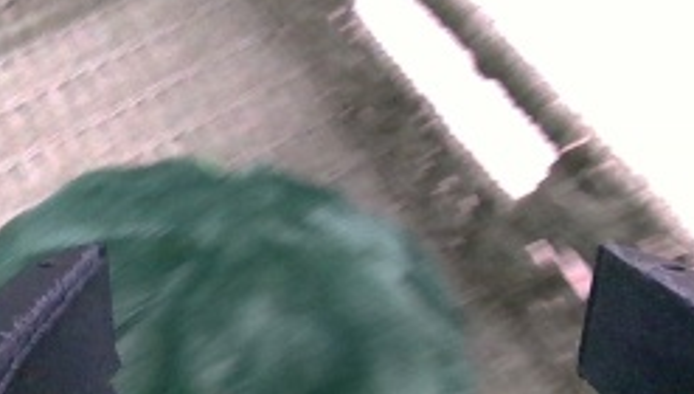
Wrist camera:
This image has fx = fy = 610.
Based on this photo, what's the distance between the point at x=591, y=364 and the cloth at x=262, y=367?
12.2cm.

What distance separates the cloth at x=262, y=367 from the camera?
19.6cm.

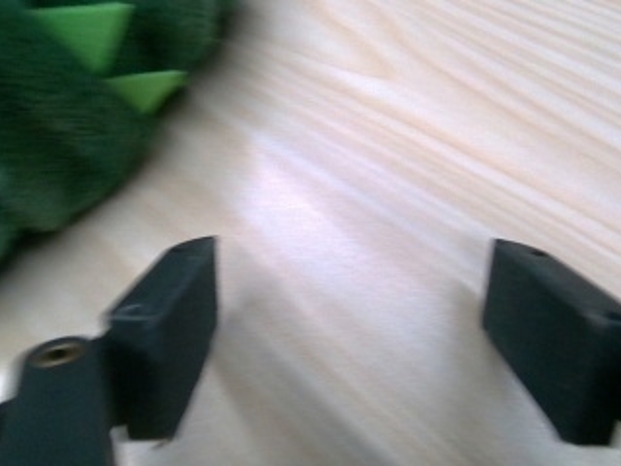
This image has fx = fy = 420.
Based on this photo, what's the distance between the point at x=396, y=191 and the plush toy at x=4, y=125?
9.8cm.

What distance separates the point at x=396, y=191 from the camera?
12.4cm.

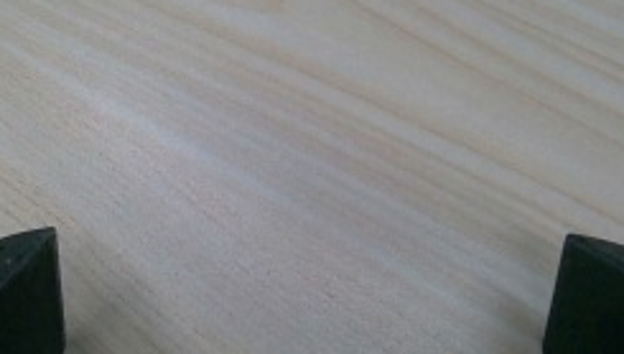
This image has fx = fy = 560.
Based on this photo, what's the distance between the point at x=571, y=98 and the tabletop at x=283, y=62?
6.7cm.

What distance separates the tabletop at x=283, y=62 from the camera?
13.4cm.

